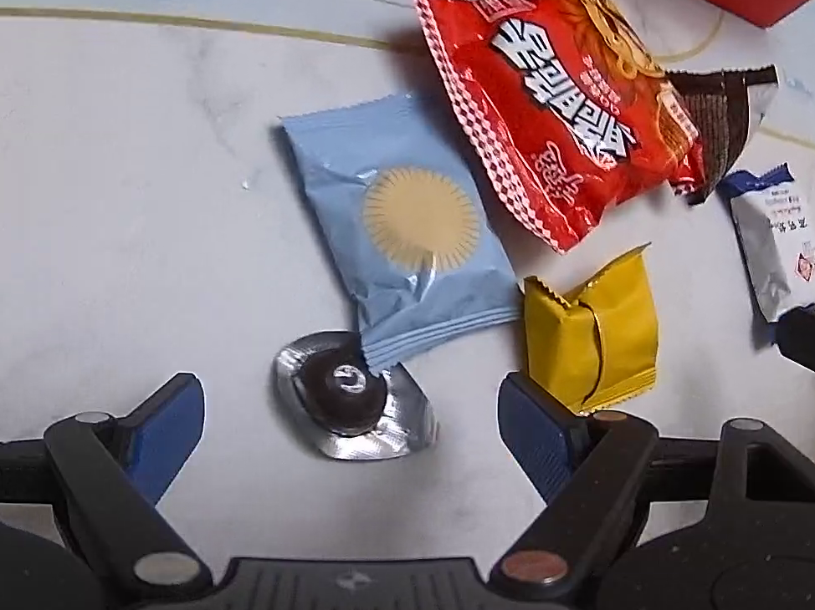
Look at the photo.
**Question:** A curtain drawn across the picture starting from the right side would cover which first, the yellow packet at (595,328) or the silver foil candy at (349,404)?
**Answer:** the yellow packet

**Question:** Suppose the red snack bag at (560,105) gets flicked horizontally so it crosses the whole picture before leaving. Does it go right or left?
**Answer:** left

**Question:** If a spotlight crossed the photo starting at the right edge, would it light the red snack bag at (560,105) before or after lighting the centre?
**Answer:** before

